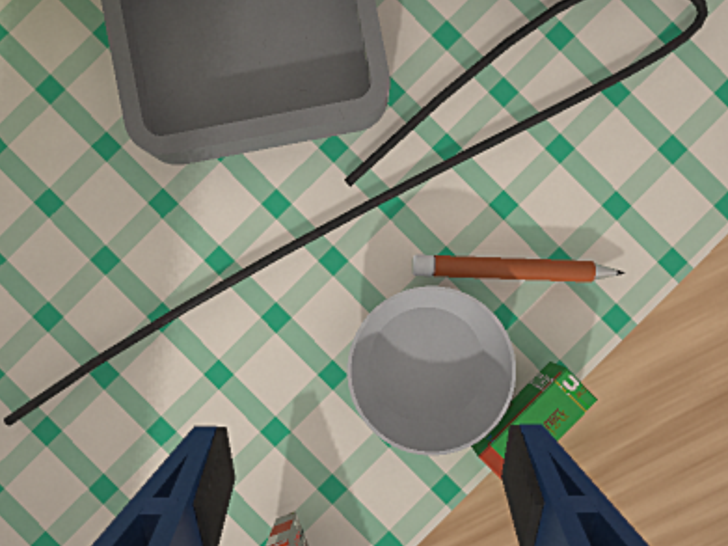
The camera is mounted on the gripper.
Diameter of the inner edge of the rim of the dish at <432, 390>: 65 mm
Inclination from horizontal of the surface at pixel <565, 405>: 0°
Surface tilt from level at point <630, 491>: 0°
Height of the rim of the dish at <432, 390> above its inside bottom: 18 mm
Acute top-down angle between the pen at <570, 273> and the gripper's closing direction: 2°
